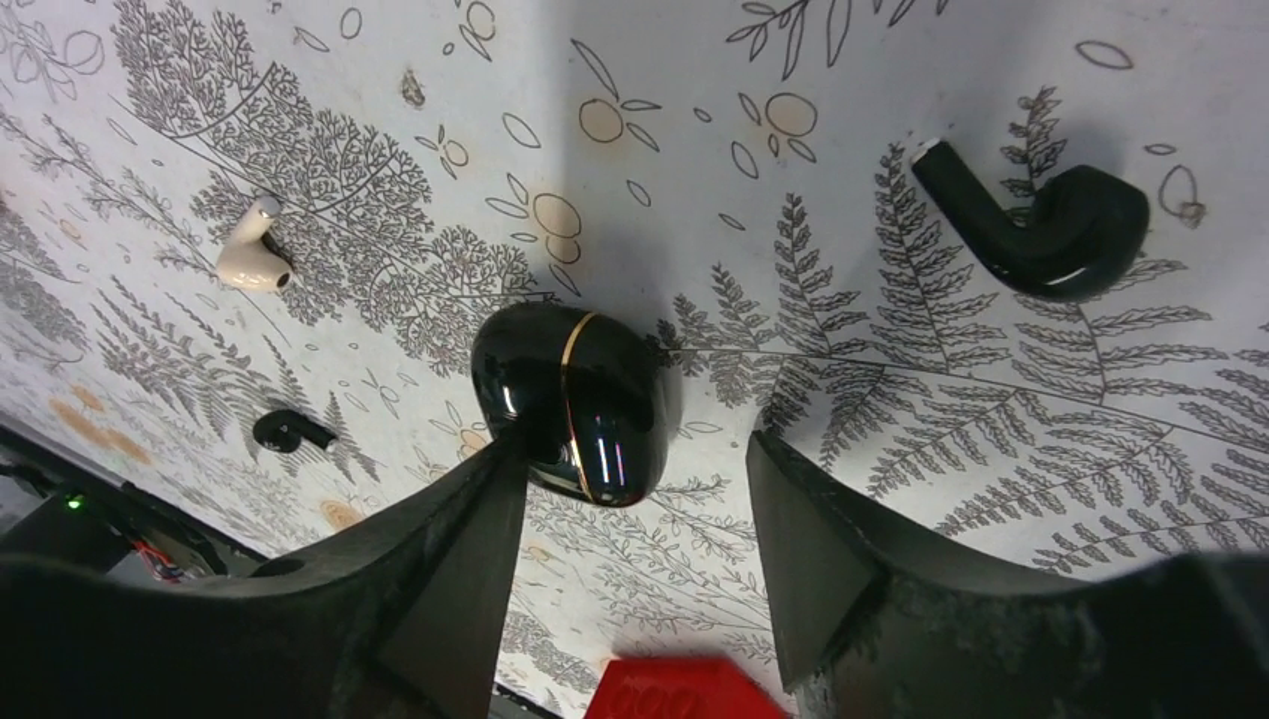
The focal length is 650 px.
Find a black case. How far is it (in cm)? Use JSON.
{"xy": [576, 402], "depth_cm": 13.3}
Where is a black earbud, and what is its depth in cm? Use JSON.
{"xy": [1040, 225], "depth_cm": 8.8}
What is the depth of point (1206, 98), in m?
0.079
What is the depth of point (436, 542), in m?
0.086
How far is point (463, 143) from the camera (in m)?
0.130
